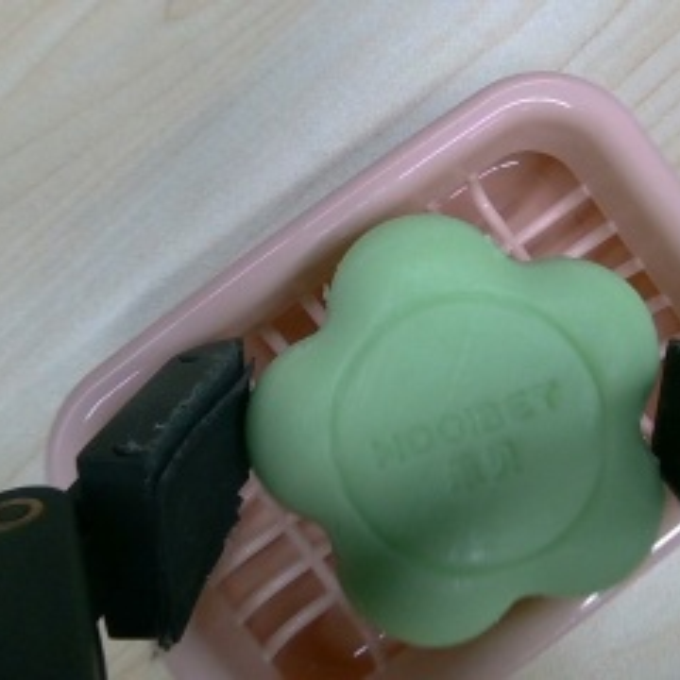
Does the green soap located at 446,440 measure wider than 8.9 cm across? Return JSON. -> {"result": false}
